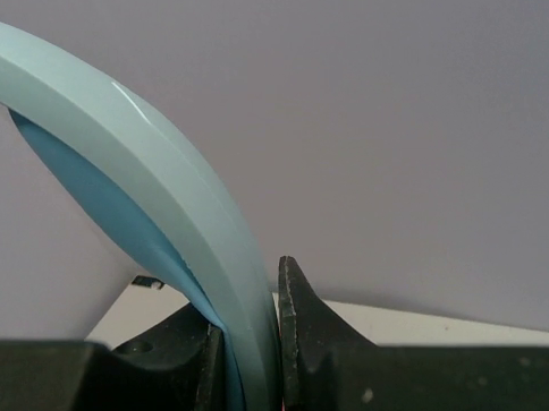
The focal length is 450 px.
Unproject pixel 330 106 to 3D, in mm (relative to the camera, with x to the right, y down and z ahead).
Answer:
(75, -132, 598)

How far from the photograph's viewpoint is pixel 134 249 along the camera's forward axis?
0.09 meters

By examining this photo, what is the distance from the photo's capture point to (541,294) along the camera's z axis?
64.5 cm

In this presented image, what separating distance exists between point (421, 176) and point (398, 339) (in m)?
0.32

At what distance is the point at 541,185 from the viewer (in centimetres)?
53.9

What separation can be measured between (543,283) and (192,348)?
694 mm

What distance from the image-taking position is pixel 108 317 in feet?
3.51

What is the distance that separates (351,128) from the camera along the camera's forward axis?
60.7 centimetres

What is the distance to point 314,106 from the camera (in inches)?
23.97

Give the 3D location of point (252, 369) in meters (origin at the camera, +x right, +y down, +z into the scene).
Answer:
(-0.005, 0.035, 0.093)

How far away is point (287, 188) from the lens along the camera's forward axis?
0.74 m

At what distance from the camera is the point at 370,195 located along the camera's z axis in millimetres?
670

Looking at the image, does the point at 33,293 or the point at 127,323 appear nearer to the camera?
the point at 33,293

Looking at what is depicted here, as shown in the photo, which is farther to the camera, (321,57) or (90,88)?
(321,57)

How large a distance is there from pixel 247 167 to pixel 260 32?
234mm

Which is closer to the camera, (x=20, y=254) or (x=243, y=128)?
(x=243, y=128)

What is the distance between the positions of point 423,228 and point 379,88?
0.23 meters
